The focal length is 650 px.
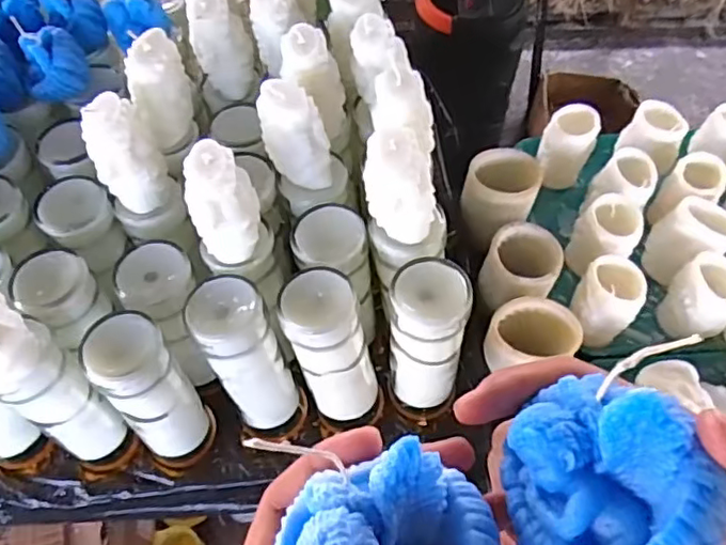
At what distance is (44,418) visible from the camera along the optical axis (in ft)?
1.842

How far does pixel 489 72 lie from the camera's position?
1.366 m

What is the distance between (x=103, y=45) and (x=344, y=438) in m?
0.630

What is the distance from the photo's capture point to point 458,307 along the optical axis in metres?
0.542

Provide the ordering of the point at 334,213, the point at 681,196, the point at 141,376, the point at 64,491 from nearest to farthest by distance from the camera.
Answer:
1. the point at 141,376
2. the point at 334,213
3. the point at 64,491
4. the point at 681,196

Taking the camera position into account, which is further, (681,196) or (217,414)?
(681,196)

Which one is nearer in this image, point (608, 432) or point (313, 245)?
point (608, 432)

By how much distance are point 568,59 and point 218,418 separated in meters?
1.751

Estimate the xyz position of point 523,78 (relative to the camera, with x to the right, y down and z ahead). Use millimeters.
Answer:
(486, -587, 1975)

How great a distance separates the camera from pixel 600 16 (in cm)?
205.5

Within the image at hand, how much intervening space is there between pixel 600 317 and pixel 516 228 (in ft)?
0.442

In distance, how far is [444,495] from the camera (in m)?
0.217

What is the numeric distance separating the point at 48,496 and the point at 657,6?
2153mm

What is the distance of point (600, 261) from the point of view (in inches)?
28.62

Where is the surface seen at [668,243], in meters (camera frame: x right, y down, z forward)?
(0.372, -0.036, 0.798)

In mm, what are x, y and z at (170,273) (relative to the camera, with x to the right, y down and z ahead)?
(-170, 0, 564)

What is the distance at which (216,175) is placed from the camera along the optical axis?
499 millimetres

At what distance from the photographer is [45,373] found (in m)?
0.525

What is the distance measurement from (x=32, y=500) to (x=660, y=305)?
737 millimetres

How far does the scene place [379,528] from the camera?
20.9 centimetres

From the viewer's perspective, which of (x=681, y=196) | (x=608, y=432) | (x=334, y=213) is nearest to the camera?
(x=608, y=432)

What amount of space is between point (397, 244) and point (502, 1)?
0.948 meters

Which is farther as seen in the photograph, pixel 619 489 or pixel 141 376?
pixel 141 376
